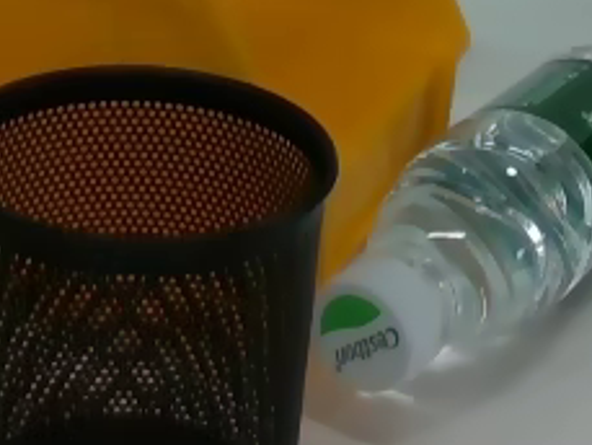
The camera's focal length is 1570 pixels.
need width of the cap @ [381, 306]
0.034 m
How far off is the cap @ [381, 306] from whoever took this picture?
0.399 m
